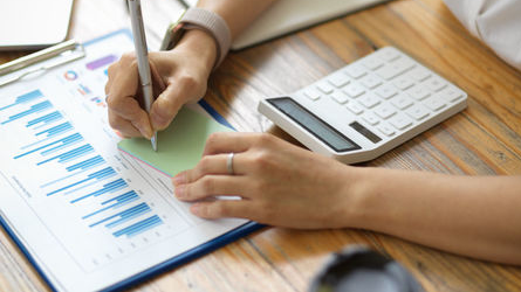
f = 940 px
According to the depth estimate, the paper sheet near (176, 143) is 31.2 in from the camera.
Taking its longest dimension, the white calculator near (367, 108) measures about 6.5 in.
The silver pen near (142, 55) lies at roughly 30.0 in from the camera.
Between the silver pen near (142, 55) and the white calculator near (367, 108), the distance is 7.8 in.
